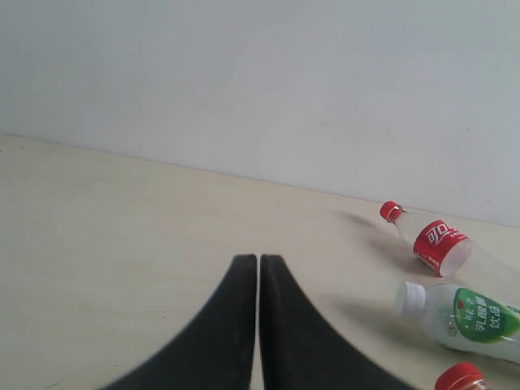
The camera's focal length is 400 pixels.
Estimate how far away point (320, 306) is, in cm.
44.1
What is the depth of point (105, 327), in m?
0.360
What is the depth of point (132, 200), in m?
0.562
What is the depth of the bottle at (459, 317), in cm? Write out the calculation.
Real size ≈ 6.0 cm
Edges: (453, 349), (466, 288)
Apparent size = sqrt((466 - 453)^2 + (349 - 288)^2) = 62 px
Depth = focal length * real size / apparent size = 400 * 6.0 / 62 = 38.7 cm
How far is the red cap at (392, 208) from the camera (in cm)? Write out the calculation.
Real size ≈ 3.0 cm
Edges: (384, 218), (397, 203)
Apparent size = sqrt((397 - 384)^2 + (218 - 203)^2) = 20 px
Depth = focal length * real size / apparent size = 400 * 3.0 / 20 = 60.0 cm
